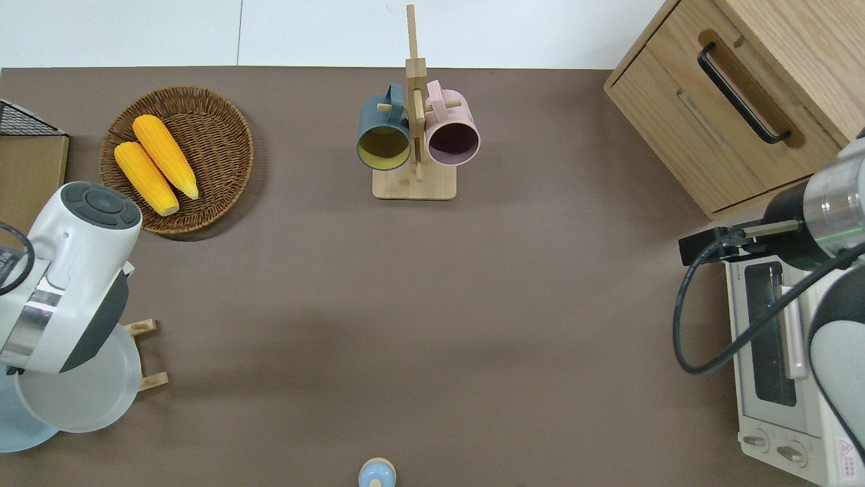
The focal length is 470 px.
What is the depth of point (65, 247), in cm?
42.1
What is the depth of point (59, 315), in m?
0.403
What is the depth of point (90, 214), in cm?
43.4
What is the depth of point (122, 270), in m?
0.474
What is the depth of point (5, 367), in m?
0.605
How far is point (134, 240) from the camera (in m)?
0.479
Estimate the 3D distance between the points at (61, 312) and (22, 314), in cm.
2.5
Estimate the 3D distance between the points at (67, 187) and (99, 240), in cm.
6.0
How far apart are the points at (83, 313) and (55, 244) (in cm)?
7.4
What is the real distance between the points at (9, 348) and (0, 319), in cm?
2.6
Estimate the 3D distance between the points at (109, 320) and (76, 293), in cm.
3.7
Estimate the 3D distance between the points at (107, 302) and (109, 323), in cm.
2.0
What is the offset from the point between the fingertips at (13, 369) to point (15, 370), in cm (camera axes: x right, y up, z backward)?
0.9, 0.0, 0.6
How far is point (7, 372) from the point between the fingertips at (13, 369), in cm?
1.5
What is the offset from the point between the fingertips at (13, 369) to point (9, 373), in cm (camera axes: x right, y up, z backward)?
0.7, -0.2, 1.3
